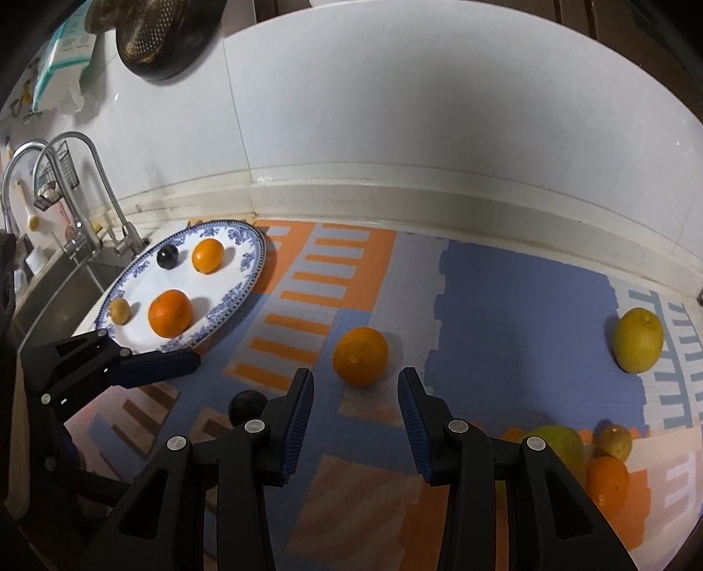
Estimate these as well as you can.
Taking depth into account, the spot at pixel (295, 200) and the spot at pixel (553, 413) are 319 mm apart.
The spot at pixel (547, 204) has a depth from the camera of 211 mm.
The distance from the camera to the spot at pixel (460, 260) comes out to 225 mm.
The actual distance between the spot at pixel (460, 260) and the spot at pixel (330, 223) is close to 136 mm.
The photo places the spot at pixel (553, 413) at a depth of 125 mm.
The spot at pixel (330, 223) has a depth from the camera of 274 mm.
